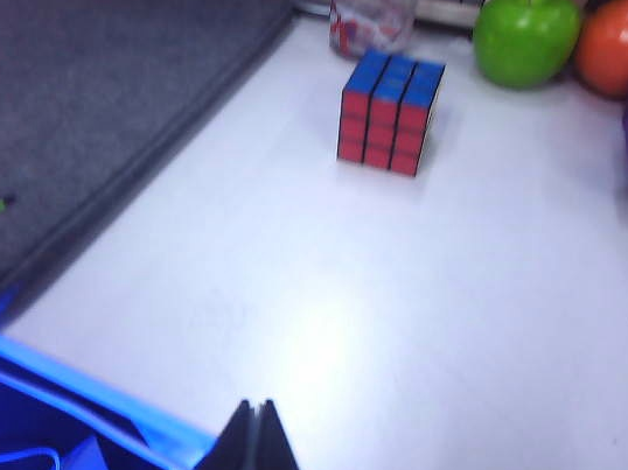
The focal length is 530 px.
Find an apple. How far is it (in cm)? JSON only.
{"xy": [525, 33], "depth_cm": 40.7}
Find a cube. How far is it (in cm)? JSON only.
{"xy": [390, 91], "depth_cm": 33.6}
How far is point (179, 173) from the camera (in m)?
0.359
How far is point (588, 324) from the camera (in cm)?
28.2
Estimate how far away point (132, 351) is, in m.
0.262
